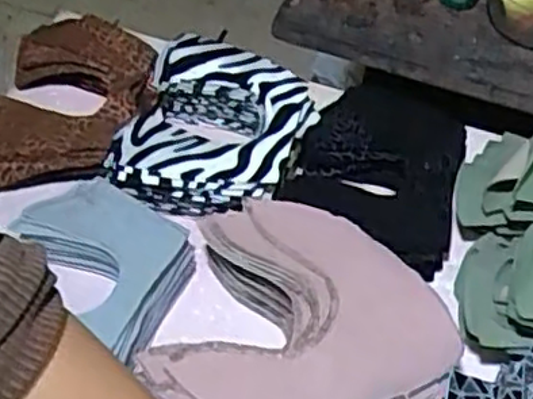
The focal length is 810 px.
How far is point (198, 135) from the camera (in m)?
0.640
